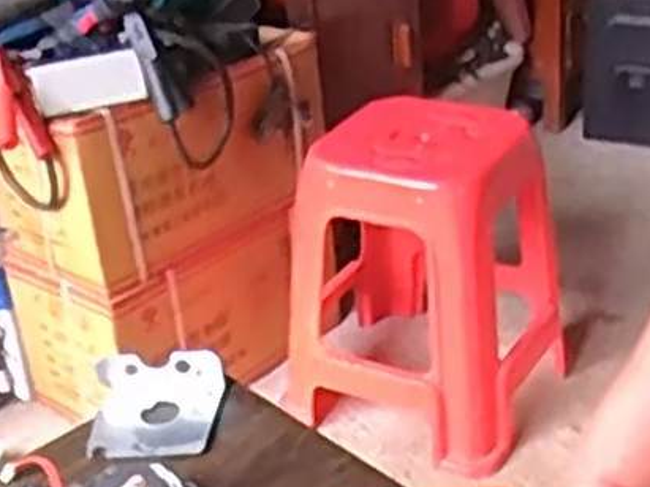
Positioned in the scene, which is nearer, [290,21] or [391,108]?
[391,108]

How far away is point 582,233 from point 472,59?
17.81 inches

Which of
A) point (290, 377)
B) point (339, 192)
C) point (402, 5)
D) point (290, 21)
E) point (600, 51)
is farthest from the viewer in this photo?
point (600, 51)

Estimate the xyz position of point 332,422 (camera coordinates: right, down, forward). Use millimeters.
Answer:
(12, 273, 1735)

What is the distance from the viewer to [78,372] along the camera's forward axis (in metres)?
1.71

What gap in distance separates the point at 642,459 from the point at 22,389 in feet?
5.48

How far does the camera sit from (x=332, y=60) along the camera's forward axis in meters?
2.55

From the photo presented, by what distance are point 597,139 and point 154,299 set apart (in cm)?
123.9

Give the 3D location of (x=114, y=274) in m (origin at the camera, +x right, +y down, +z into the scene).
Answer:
(-0.293, 0.043, 1.592)

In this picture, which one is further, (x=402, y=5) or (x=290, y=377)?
(x=402, y=5)

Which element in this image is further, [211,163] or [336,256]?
[336,256]

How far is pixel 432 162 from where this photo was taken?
157.6 centimetres

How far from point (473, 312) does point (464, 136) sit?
0.816 feet

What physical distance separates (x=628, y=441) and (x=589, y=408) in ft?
5.24

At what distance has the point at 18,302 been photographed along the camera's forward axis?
173.2cm

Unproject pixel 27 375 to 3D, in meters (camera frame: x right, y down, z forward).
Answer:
(-0.471, 0.209, 1.801)

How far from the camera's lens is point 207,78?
5.177 feet

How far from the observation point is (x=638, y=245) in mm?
2140

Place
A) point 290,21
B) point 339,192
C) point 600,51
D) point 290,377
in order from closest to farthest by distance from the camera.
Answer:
point 339,192
point 290,377
point 290,21
point 600,51

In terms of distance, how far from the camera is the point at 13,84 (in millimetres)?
1491

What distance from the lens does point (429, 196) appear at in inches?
60.18

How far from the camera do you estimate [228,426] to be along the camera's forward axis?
616 mm

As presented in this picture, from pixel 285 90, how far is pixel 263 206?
0.18m
